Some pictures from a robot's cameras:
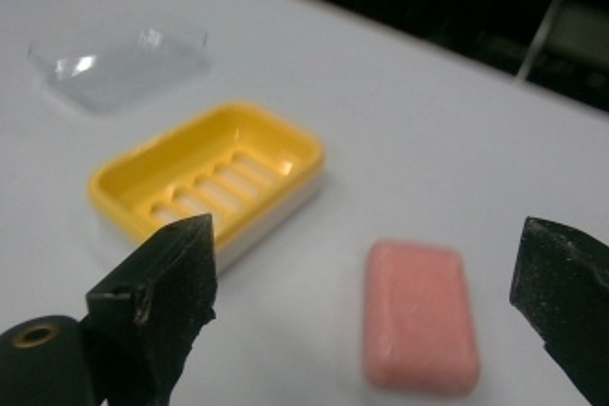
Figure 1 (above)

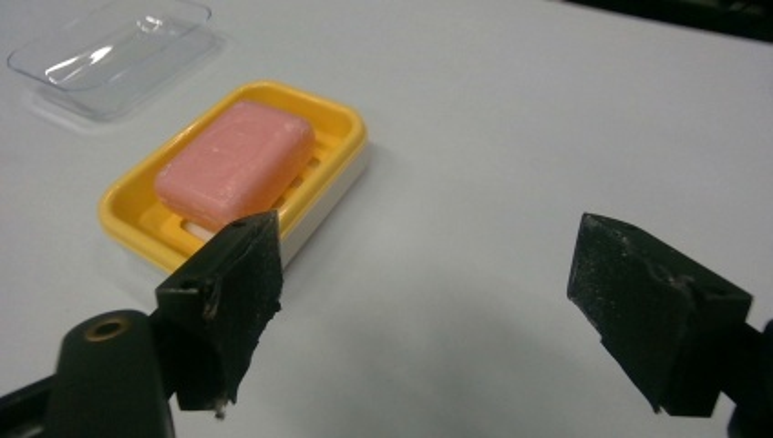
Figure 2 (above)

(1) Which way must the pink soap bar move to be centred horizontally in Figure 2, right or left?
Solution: Right.
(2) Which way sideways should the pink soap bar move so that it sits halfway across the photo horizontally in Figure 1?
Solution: Left.
